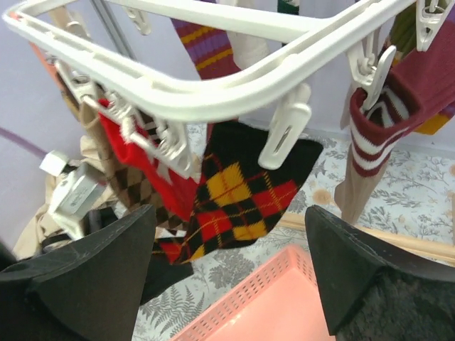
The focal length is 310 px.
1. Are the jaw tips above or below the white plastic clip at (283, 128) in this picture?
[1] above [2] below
[2]
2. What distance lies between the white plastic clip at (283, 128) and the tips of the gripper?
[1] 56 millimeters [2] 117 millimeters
[1]
